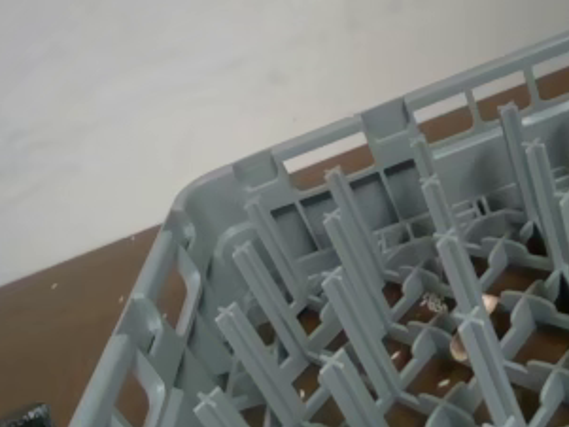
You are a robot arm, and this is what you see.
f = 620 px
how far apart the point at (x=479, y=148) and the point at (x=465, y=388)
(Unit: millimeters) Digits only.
183
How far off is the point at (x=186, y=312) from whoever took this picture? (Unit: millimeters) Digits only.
373
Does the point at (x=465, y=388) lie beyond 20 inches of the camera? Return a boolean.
false
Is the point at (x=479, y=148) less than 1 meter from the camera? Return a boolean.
true
